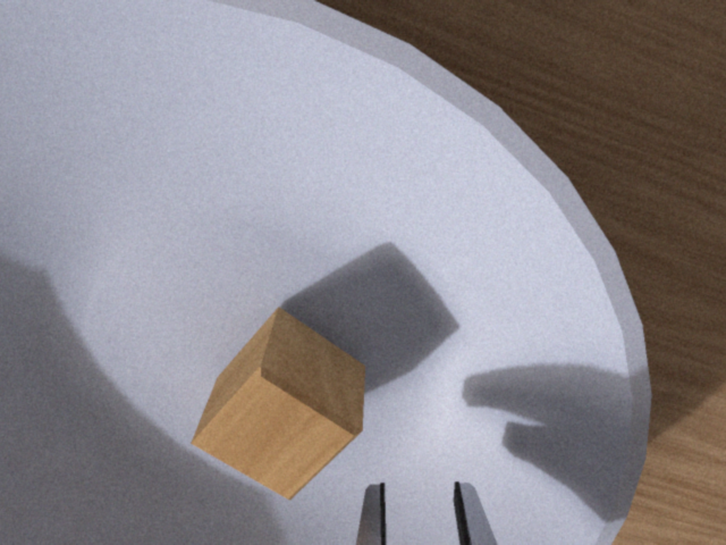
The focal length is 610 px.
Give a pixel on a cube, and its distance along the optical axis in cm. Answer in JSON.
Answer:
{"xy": [284, 405], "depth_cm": 11.2}

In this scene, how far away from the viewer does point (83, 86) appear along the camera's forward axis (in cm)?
9.6

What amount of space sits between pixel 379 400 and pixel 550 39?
0.272 feet

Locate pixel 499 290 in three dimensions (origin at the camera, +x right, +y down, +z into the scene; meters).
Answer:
(0.025, 0.003, 0.112)

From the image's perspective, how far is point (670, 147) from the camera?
4.57 inches

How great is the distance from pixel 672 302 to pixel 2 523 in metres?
0.155

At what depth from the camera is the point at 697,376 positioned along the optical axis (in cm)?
14.0

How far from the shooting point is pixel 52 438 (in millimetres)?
142

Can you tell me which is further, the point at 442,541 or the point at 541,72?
the point at 442,541

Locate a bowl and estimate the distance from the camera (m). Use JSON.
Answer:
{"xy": [214, 212], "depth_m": 0.121}

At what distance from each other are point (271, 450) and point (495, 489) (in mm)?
49

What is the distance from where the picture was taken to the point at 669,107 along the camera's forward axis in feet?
0.370

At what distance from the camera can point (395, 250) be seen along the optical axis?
121mm

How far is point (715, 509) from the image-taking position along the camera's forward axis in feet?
0.519

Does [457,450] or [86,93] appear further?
[457,450]

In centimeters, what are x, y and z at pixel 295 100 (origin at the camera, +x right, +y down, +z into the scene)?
(-1.0, -2.7, 9.6)

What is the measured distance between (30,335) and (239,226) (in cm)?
5.3

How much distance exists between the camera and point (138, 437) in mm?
147
